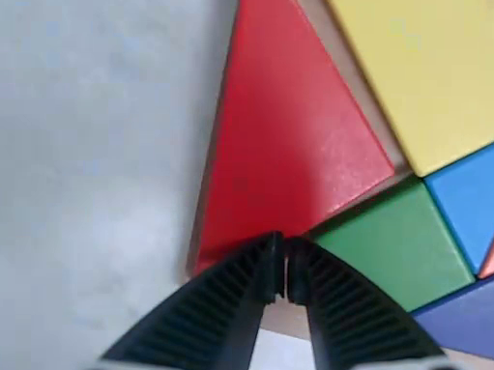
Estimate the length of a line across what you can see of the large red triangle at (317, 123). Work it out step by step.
Real span ≈ 4.0 cm
Edges: (221, 107), (372, 133)
Apparent span = √((372 - 221)² + (133 - 107)²) = 153 px
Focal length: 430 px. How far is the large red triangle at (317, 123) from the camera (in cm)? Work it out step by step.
Distance from the camera = focal length × real span / apparent span = 430 × 4.0 / 153 = 11.2 cm
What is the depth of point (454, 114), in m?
0.109
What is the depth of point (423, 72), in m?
0.106
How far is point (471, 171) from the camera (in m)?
0.114
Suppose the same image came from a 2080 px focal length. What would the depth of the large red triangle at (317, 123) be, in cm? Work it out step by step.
Distance from the camera = focal length × real span / apparent span = 2080 × 4.0 / 153 = 54.4 cm
